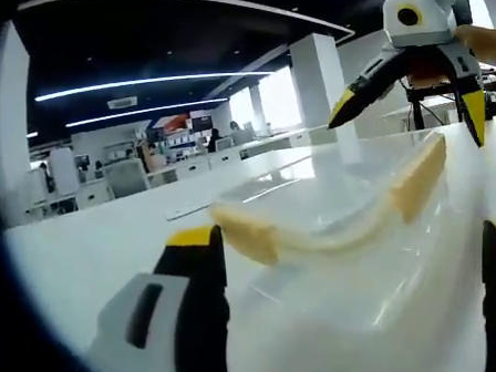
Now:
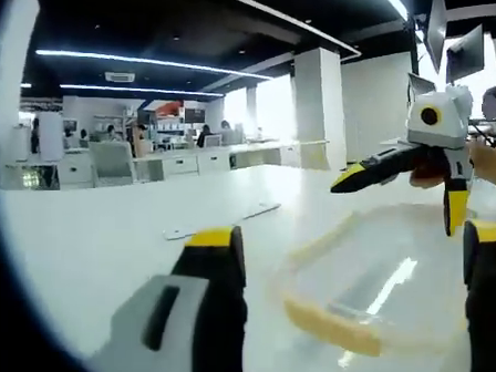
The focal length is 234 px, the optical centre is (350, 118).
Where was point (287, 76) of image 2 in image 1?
[286, 68]
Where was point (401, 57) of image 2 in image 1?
hidden
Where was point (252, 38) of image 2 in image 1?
[244, 36]
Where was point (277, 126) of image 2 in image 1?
[284, 117]
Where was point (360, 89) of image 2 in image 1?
[360, 67]
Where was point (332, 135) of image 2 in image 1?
hidden
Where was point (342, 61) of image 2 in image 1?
[337, 43]
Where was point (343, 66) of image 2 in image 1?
[340, 48]
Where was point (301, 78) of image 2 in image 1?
[300, 66]
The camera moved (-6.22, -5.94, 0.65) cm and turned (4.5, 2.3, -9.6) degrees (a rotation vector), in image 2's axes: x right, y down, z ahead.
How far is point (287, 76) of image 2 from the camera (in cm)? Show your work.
Same point in image 1: (286, 68)
Lens distortion: small
With the camera's turn undone = (286, 68) rotated by (-4.5, -2.3, 9.6) degrees = (285, 76)
Parallax in x = 285 − 287 = -2 px, too small to triangulate
Depth ≈ 589.1 cm
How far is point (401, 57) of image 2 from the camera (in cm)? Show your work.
Same point in image 1: hidden, so can't triangulate
Depth ≈ 510.3 cm
